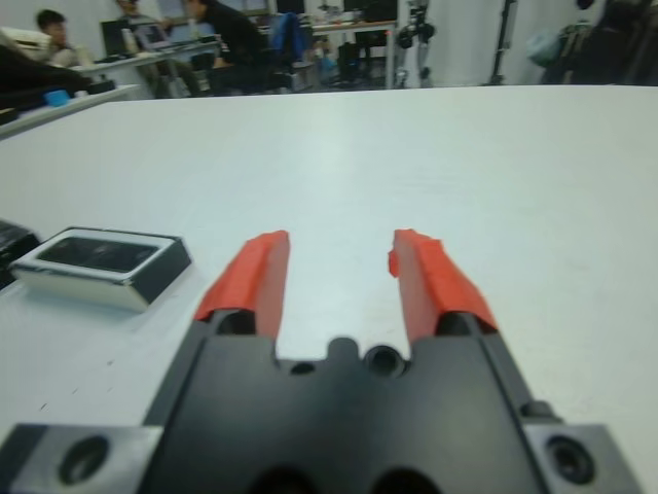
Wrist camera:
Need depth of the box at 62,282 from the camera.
7.3 in

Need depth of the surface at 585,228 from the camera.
8.0 in

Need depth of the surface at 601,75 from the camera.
59.3 in

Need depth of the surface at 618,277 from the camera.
6.6 in

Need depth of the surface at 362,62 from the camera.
113.5 in

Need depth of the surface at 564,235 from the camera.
7.9 in

